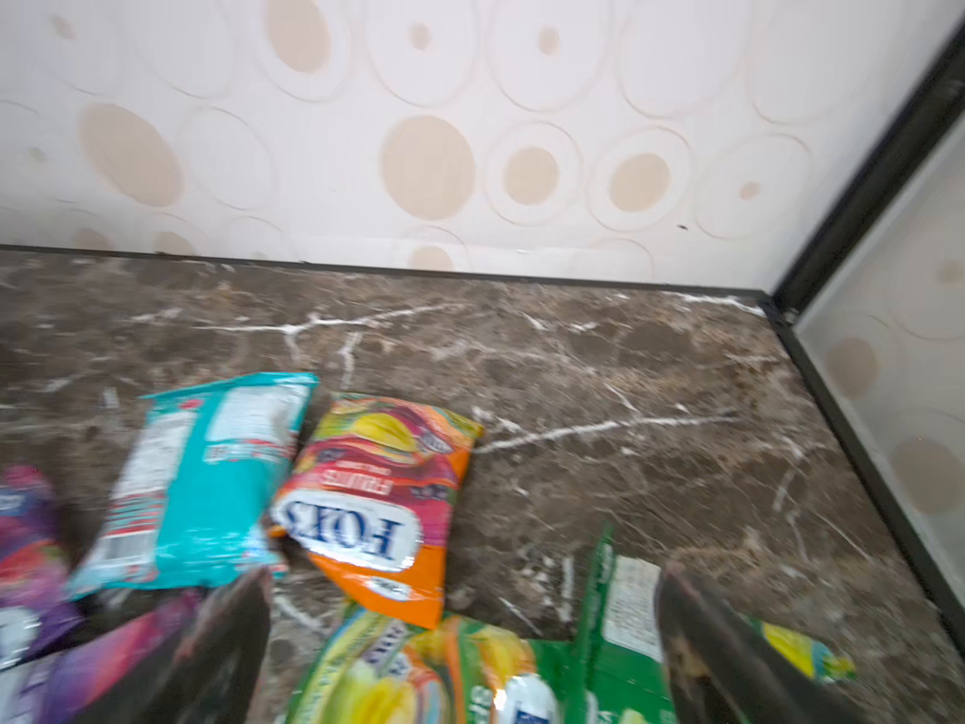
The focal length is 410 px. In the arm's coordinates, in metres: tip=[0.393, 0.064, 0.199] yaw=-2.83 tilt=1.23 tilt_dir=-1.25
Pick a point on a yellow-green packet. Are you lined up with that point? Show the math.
Yellow-green packet: at (447, 670)
Spot straight below the gripper: (459, 689)
Gap right in the image: about -0.006 m
Gap up in the image: about 0.008 m
Image right, in the arm's axes = (cos(yaw), sin(yaw)) = (cos(-2.83), sin(-2.83)) = (-0.952, -0.307)
Image up, in the arm's axes = (-sin(yaw), cos(yaw)) = (0.307, -0.952)
Move = gap right * image right + gap up * image up = -0.006 * (-0.952, -0.307) + 0.008 * (0.307, -0.952) = (0.008, -0.006) m
Goal = tip + move = (0.393, 0.064) + (0.008, -0.006) = (0.401, 0.058) m
Length of the move = sqrt(0.008^2 + (-0.006)^2) = 0.010 m
Lined up (within 0.02 m)? 0.010 < 0.02, so yes
